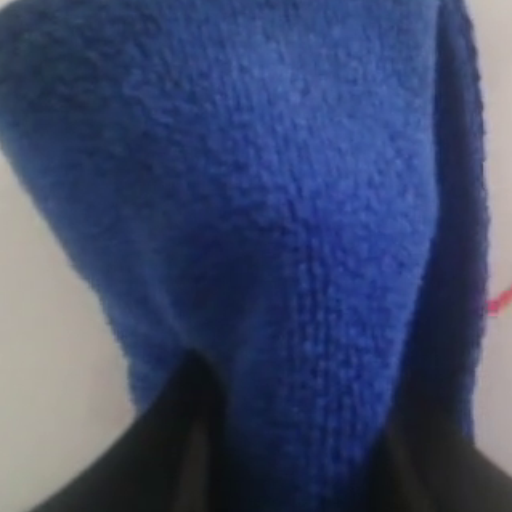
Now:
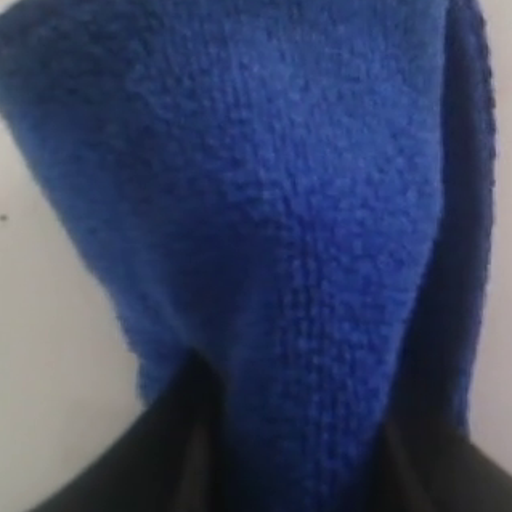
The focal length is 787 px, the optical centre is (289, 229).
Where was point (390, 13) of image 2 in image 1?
moved
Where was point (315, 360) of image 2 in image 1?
moved
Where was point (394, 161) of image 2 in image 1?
moved
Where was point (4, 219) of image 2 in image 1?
hidden
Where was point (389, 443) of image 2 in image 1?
on the gripper
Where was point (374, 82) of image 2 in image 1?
moved
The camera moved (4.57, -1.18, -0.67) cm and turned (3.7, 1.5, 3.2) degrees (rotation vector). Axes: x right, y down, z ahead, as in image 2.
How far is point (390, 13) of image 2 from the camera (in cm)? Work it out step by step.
In image 1: it moved, so can't triangulate
Estimated depth ~ 9.6 cm
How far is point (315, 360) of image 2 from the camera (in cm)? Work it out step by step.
In image 1: it moved, so can't triangulate
Estimated depth ~ 9.2 cm
